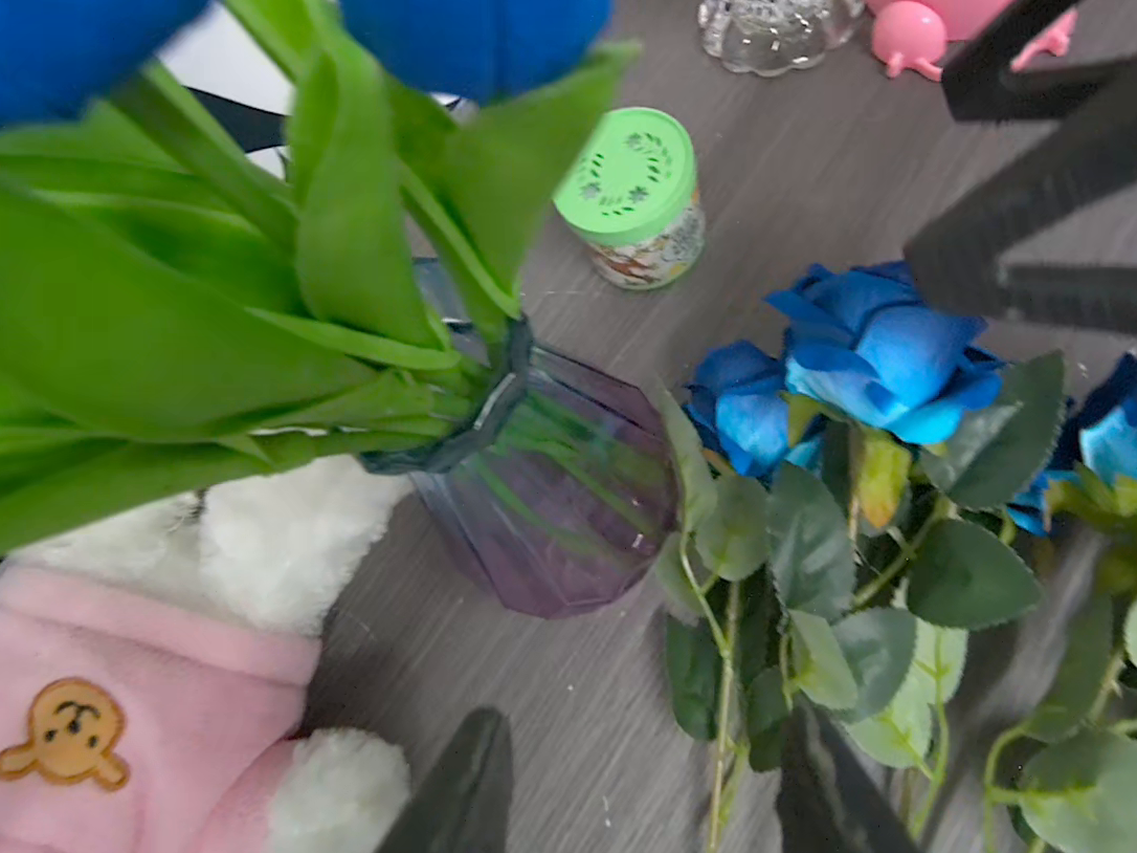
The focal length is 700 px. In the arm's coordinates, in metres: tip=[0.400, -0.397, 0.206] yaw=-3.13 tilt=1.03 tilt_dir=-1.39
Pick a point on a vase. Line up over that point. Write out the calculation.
Vase: at (545, 490)
Spot straight below the gripper: (772, 777)
Offset right in the picture ~ -0.053 m
Offset up in the picture ~ 0.072 m
Picture right, in the arm's axes = (cos(yaw), sin(yaw)) = (cos(-3.13), sin(-3.13)) = (-1.000, -0.012)
Picture up, in the arm's axes = (-sin(yaw), cos(yaw)) = (0.012, -1.000)
Move = offset right * picture right + offset up * picture up = -0.053 * (-1.000, -0.012) + 0.072 * (0.012, -1.000) = (0.054, -0.071) m
Target = tip + move = (0.400, -0.397) + (0.054, -0.071) = (0.454, -0.468) m
Length of the move = sqrt(0.054**2 + (-0.071)**2) = 0.089 m
Lined up already (within 0.02 m)? 0.089 >= 0.02, so no
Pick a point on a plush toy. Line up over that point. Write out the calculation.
Plush toy: at (92, 761)
Spot straight below the gripper: (772, 777)
Offset right in the picture ~ -0.219 m
Offset up in the picture ~ 0.005 m
Picture right, in the arm's axes = (cos(yaw), sin(yaw)) = (cos(-3.13), sin(-3.13)) = (-1.000, -0.012)
Picture up, in the arm's axes = (-sin(yaw), cos(yaw)) = (0.012, -1.000)
Move = offset right * picture right + offset up * picture up = -0.219 * (-1.000, -0.012) + 0.005 * (0.012, -1.000) = (0.219, -0.002) m
Target = tip + move = (0.400, -0.397) + (0.219, -0.002) = (0.619, -0.399) m
Length of the move = sqrt(0.219**2 + (-0.002)**2) = 0.219 m
Lined up already (within 0.02 m)? 0.219 >= 0.02, so no
